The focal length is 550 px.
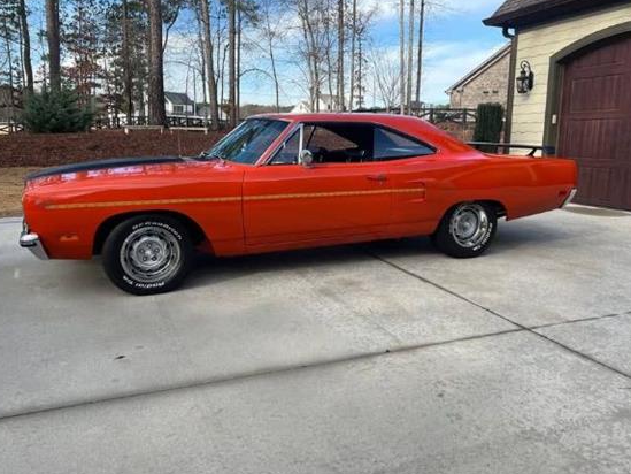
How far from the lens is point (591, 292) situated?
472 centimetres

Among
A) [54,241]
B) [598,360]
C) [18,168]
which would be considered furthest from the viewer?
[18,168]

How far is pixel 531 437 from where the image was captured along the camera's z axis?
2.58m

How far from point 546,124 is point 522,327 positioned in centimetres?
760

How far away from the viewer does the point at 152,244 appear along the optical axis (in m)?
4.53

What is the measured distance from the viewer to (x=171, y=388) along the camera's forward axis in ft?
9.97

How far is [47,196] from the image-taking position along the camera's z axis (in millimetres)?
4156

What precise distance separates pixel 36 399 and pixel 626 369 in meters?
3.33

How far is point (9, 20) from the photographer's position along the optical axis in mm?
28288

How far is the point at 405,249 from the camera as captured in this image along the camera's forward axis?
6.28m

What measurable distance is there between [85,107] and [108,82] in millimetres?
26520

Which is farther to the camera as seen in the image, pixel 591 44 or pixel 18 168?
pixel 18 168

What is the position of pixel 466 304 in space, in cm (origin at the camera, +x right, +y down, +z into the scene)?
(120, 53, 440)

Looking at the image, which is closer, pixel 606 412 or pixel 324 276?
pixel 606 412

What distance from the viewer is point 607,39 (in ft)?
30.0

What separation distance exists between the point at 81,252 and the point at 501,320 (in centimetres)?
327

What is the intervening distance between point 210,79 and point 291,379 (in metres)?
22.1

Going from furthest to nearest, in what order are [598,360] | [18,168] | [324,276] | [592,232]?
[18,168] → [592,232] → [324,276] → [598,360]

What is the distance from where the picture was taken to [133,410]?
9.22ft

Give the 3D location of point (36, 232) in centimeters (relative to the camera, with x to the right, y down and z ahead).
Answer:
(-212, -3, 419)

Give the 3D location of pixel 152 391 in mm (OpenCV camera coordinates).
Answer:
(-882, 835, 3000)

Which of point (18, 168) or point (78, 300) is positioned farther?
point (18, 168)

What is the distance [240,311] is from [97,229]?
1.30m
